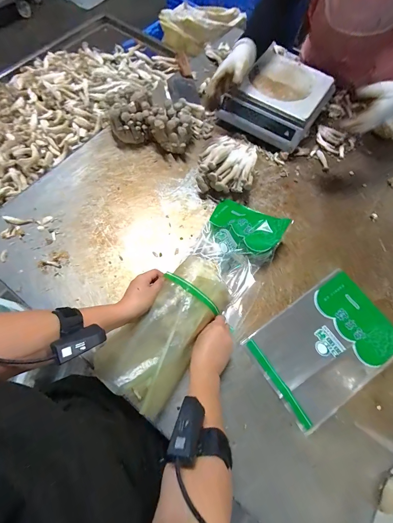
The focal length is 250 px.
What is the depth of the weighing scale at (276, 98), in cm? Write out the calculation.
Edge pixels: (297, 57), (250, 135)
Physical size ≈ 27.2 cm
Apparent size = √((297 − 250)² + (135 − 57)²) = 91 px
Distance from the camera = focal length × physical size / apparent size = 250 × 27.2 / 91 = 74.7 cm
